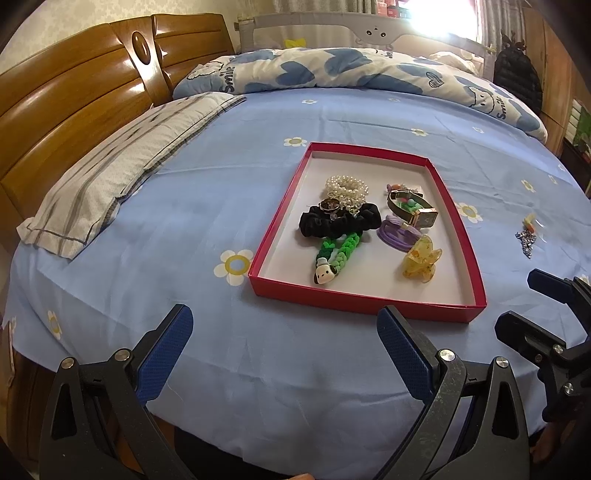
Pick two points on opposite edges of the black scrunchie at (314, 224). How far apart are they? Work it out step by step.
Real size ≈ 8.6 cm
Opposite edges: (299, 223), (381, 219)
Apparent size = sqrt((381 - 299)^2 + (223 - 219)^2) = 82 px
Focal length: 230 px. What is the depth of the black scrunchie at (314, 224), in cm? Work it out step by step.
Distance = focal length * real size / apparent size = 230 * 8.6 / 82 = 24.1 cm
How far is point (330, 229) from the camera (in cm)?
22.2
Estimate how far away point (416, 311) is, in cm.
15.5
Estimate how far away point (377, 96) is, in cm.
66.6
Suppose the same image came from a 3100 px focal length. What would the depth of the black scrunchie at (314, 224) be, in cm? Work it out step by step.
Distance = focal length * real size / apparent size = 3100 * 8.6 / 82 = 325.1 cm
